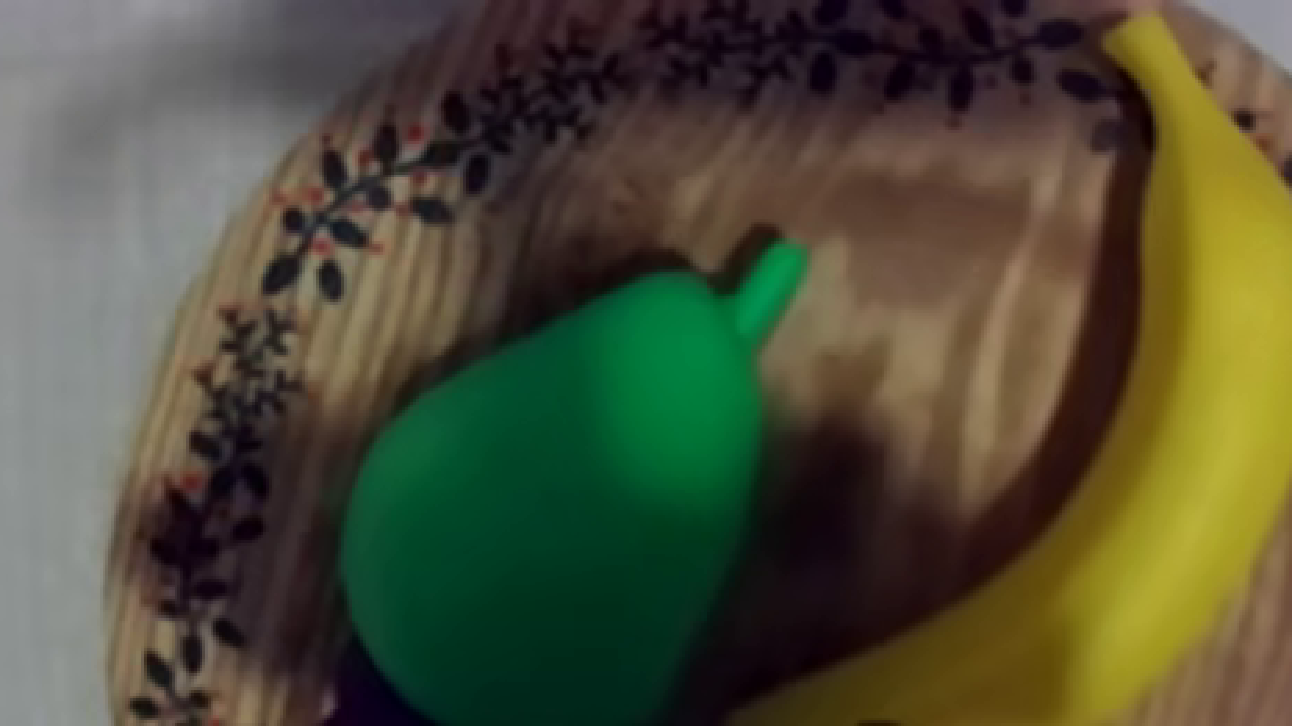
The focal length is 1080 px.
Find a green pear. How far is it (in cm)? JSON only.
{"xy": [544, 541], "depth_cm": 15.6}
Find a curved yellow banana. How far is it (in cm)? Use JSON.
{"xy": [1154, 527], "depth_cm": 15.3}
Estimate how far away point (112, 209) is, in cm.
20.4
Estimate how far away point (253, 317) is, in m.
0.194
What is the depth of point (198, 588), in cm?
20.7
